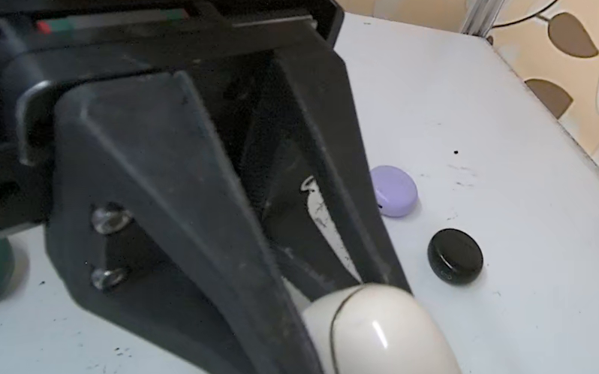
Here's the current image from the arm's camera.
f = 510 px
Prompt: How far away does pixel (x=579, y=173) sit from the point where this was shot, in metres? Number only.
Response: 0.595

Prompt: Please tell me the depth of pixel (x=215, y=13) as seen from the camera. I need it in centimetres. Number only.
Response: 14.1

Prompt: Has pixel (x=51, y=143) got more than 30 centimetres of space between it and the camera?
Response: No.

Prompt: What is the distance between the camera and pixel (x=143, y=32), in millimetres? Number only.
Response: 129

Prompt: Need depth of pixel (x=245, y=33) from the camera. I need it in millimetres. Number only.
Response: 138

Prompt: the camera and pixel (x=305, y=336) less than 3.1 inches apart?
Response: No.

